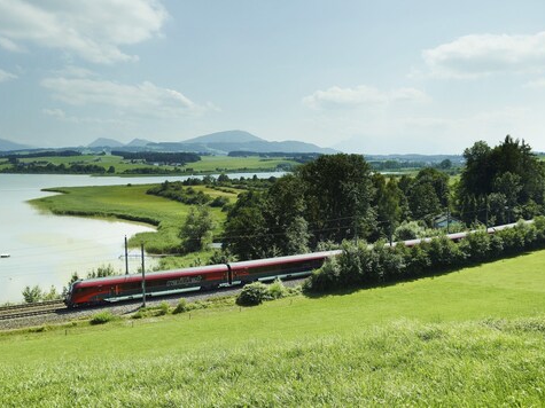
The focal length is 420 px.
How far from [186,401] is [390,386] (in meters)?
5.25

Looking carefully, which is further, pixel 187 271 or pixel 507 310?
pixel 187 271

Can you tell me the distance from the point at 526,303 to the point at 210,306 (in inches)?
935

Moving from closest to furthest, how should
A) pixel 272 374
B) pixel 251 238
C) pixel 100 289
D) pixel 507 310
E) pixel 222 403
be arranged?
pixel 222 403
pixel 272 374
pixel 507 310
pixel 100 289
pixel 251 238

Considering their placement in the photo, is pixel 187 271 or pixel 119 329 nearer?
pixel 119 329

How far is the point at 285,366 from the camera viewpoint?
13778 mm

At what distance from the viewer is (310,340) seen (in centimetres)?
1842

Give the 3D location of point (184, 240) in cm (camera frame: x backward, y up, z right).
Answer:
(-6752, -589, -1434)

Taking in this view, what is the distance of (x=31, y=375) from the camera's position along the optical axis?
15527mm

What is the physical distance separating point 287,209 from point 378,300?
24.3 m

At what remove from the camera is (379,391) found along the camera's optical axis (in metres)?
10.2

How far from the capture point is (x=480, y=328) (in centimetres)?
1694

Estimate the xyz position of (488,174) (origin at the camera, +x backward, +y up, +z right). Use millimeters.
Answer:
(-78207, 5345, 39661)

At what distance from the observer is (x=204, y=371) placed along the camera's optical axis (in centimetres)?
1435

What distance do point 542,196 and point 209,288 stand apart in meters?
70.3

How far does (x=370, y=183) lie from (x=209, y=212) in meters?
26.0

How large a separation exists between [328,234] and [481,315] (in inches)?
1494

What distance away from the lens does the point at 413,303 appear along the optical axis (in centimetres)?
3318

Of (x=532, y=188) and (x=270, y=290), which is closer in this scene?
(x=270, y=290)

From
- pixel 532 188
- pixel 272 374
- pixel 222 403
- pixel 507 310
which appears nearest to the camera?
pixel 222 403

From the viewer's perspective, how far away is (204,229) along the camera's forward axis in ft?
221

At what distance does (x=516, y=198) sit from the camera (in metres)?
78.1

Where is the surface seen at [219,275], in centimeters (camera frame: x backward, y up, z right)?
(-4094, -705, -519)
